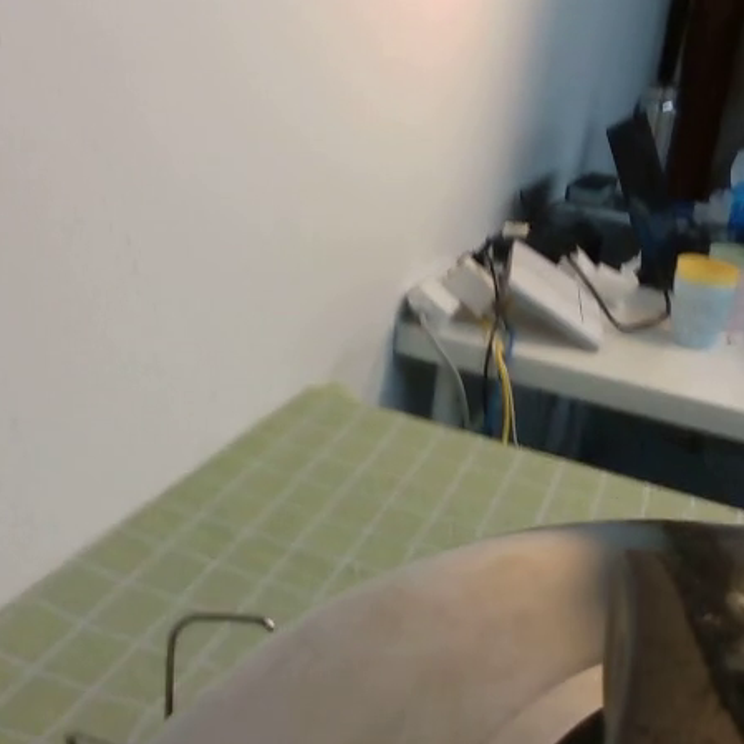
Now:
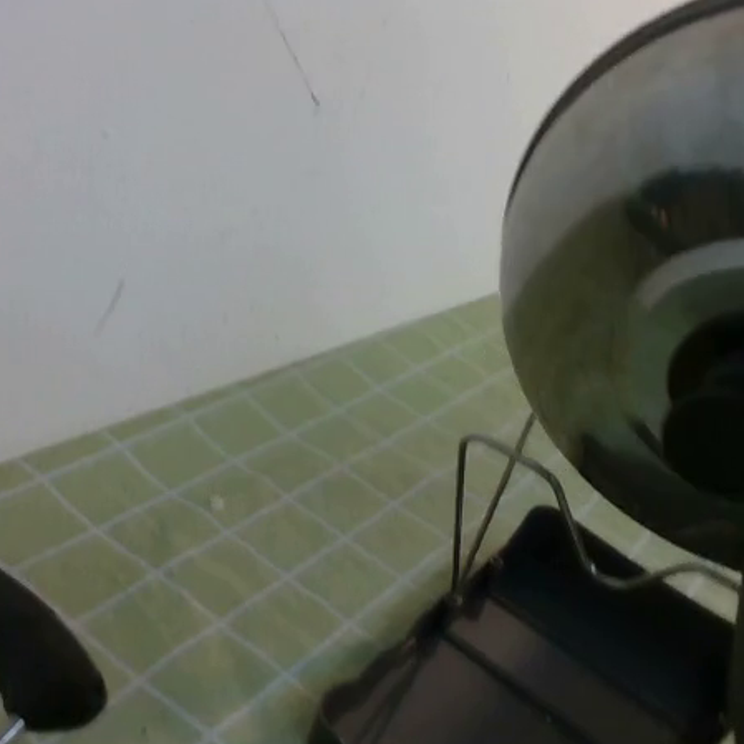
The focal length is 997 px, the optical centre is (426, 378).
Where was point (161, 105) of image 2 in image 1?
out of view
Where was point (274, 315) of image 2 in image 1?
out of view
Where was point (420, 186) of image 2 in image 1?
[84, 399]
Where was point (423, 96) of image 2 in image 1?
[53, 317]
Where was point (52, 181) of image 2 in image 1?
out of view
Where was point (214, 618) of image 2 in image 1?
out of view
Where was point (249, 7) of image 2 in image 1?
out of view
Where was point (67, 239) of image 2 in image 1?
out of view
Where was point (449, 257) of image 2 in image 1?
[150, 452]
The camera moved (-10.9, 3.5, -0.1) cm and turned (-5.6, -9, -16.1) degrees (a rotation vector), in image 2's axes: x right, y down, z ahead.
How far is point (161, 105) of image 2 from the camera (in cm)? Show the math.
Same point in image 1: out of view, so can't triangulate
Depth ≈ 51.0 cm
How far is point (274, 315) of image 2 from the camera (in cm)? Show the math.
Same point in image 1: out of view, so can't triangulate
Depth ≈ 66.8 cm
